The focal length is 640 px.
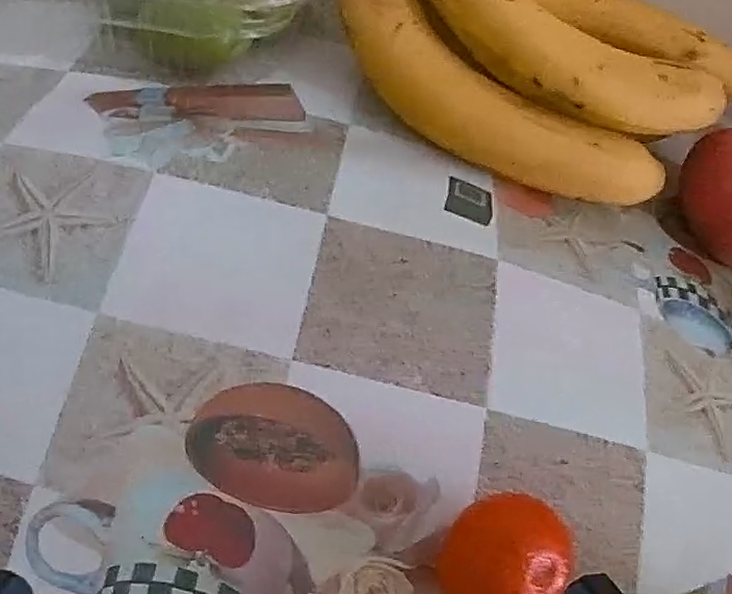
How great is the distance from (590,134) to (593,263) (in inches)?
2.22

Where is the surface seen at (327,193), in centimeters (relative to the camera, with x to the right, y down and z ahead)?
(-1.5, -4.0, 24.7)

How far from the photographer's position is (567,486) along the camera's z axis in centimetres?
20.4

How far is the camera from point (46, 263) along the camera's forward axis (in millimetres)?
203

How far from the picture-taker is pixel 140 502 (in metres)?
0.171

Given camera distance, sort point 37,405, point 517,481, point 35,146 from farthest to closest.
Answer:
point 35,146 > point 517,481 > point 37,405

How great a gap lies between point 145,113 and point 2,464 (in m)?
0.157

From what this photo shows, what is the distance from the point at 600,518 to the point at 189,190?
0.190 metres

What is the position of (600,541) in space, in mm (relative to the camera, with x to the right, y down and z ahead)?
(82, 80, 196)

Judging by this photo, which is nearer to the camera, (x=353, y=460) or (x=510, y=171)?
(x=353, y=460)

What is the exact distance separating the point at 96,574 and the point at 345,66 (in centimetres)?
25.1

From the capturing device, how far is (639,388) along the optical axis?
233 millimetres

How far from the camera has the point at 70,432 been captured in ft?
0.579

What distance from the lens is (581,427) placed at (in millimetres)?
217

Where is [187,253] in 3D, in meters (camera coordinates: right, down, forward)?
(-0.062, -0.016, 0.218)

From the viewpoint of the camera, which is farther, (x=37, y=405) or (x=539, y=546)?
(x=37, y=405)

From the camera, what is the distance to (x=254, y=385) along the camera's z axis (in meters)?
0.198

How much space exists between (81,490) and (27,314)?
0.065 m

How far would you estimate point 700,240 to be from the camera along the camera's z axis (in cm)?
29.2

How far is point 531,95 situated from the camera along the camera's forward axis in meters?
0.258

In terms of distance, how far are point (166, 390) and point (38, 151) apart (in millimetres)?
118

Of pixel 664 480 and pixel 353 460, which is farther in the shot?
pixel 664 480

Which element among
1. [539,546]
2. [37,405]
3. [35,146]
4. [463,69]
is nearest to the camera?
[539,546]
